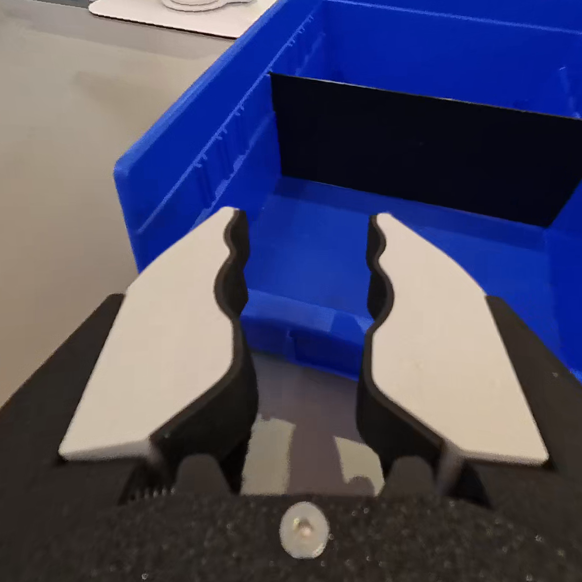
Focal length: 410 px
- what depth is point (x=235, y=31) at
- About 440 millimetres
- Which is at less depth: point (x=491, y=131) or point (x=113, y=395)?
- Point (x=113, y=395)
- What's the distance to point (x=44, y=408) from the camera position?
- About 71 millimetres
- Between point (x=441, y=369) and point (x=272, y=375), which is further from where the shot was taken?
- Point (x=272, y=375)
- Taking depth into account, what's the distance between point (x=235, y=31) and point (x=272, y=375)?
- About 417 millimetres
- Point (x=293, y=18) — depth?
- About 255 millimetres
